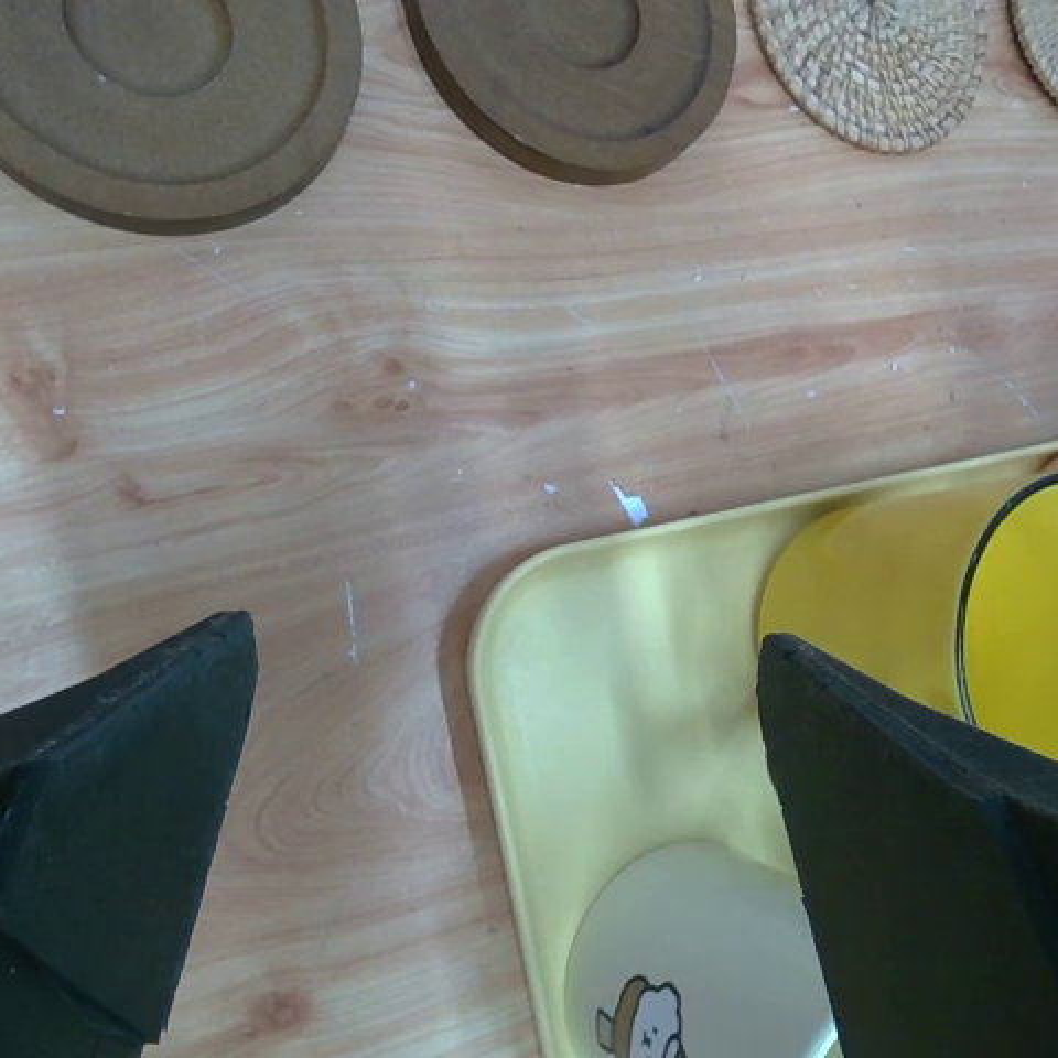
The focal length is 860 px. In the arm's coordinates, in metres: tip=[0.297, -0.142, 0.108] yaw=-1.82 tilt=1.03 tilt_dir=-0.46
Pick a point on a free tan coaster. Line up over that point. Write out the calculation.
Free tan coaster: at (153, 115)
Going straight down, the gripper lands at: (390, 641)
Offset right in the picture ≈ -0.071 m
Offset up in the picture ≈ 0.133 m
Picture right, in the arm's axes = (cos(yaw), sin(yaw)) = (cos(-1.82), sin(-1.82)) = (-0.247, -0.969)
Picture up, in the arm's axes = (-sin(yaw), cos(yaw)) = (0.969, -0.247)
Move = offset right × picture right + offset up × picture up = -0.071 × (-0.247, -0.969) + 0.133 × (0.969, -0.247) = (0.146, 0.036) m
New position = tip + move = (0.297, -0.142) + (0.146, 0.036) = (0.443, -0.106) m
Distance to move = √(0.146² + 0.036²) = 0.150 m
Lined up before the move (within 0.02 m)? 0.150 ≥ 0.02, so no
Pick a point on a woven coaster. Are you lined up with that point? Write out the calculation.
Woven coaster: at (882, 71)
Going straight down, the gripper lands at: (390, 641)
Offset right in the picture ≈ 0.169 m
Offset up in the picture ≈ 0.208 m
Picture right, in the arm's axes = (cos(yaw), sin(yaw)) = (cos(-1.82), sin(-1.82)) = (-0.247, -0.969)
Picture up, in the arm's axes = (-sin(yaw), cos(yaw)) = (0.969, -0.247)
Move = offset right × picture right + offset up × picture up = 0.169 × (-0.247, -0.969) + 0.208 × (0.969, -0.247) = (0.160, -0.215) m
New position = tip + move = (0.297, -0.142) + (0.160, -0.215) = (0.457, -0.357) m
Distance to move = √(0.160² + (-0.215)²) = 0.268 m
Lined up (within 0.02 m)? 0.268 ≥ 0.02, so no
